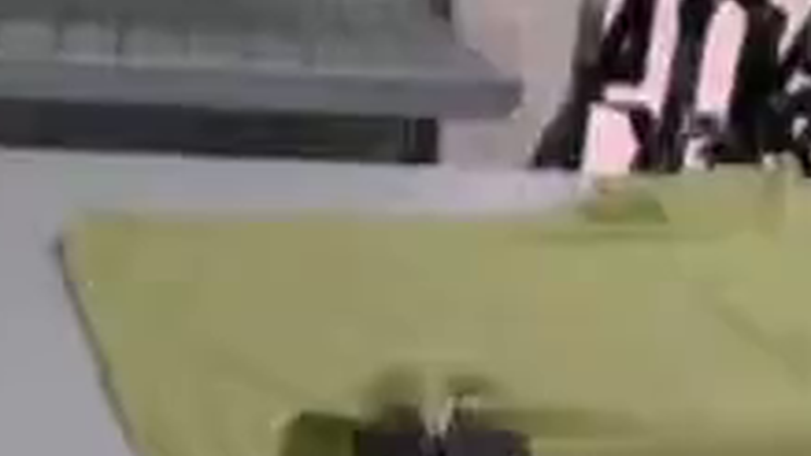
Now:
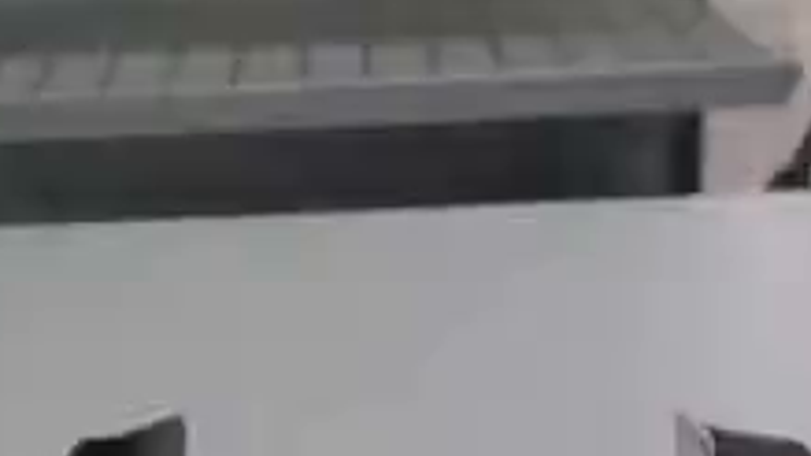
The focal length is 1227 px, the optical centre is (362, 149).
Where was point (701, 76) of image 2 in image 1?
[440, 84]
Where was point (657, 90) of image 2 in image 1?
[398, 95]
